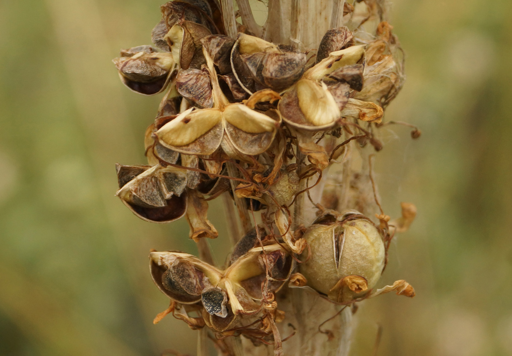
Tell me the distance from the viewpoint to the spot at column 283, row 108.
It's about 8.0 centimeters away.

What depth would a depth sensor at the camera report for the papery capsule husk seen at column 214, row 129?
8.1 centimeters.

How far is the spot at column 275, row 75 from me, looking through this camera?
The spot at column 275, row 75 sits about 7.9 centimeters away.

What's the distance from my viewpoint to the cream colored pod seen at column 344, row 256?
Depth: 8.7 centimeters.

